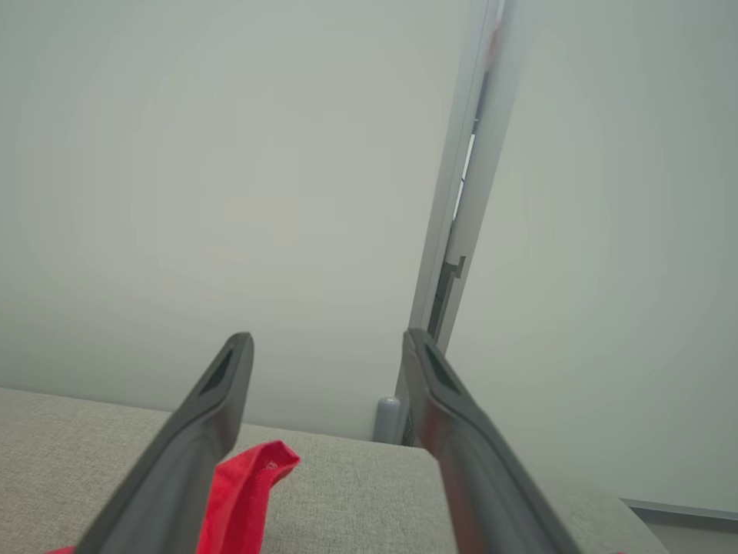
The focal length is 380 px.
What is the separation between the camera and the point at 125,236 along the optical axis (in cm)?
57.0

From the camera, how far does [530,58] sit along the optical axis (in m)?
0.48

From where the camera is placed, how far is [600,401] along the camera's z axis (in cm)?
66.7

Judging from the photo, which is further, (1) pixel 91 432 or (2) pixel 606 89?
(2) pixel 606 89

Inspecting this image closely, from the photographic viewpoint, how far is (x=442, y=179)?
1.774ft

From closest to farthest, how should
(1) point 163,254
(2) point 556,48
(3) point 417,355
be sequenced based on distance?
(3) point 417,355, (2) point 556,48, (1) point 163,254

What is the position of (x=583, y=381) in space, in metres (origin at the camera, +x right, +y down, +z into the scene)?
(0.342, 0.168, 0.655)

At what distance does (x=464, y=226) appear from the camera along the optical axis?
570mm

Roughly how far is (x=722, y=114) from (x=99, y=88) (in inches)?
31.85

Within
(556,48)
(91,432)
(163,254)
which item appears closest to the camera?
(91,432)

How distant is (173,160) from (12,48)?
27.2cm

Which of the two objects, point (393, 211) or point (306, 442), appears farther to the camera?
point (393, 211)

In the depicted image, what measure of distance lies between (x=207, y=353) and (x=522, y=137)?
592mm

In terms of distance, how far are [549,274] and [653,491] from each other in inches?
19.63

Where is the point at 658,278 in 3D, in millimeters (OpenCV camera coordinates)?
(406, 3, 584)

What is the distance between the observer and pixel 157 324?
0.63m

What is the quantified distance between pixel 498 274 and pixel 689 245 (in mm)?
251

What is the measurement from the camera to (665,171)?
0.53 m

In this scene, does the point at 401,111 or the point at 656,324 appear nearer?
the point at 401,111

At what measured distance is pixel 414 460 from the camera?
0.39m

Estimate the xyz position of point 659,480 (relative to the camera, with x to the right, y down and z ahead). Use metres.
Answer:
(0.518, 0.365, 0.732)

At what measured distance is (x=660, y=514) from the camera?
0.78 meters

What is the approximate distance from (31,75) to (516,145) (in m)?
0.68
